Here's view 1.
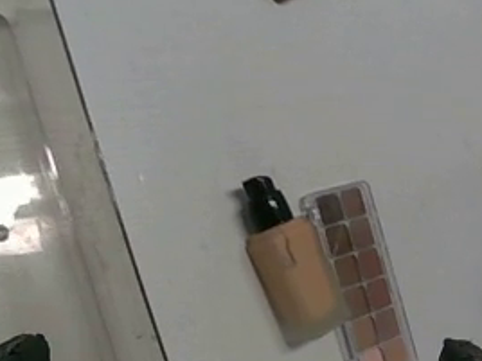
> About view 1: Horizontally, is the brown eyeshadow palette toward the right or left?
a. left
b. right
b. right
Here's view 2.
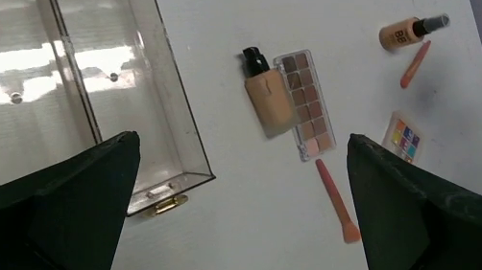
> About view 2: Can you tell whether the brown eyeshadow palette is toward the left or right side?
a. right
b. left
a. right
